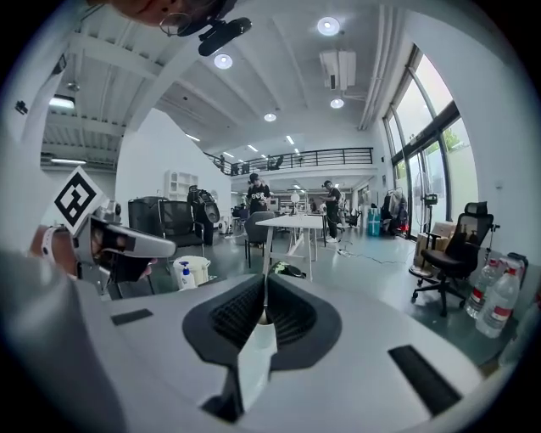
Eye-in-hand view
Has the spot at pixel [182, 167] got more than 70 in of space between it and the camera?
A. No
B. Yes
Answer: B
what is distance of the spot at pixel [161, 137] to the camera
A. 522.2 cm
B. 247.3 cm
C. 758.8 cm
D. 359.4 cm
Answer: B
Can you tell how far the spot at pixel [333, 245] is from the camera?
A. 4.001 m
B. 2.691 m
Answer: B
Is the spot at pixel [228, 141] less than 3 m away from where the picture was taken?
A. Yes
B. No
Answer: B
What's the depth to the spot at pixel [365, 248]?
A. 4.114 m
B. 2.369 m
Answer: B
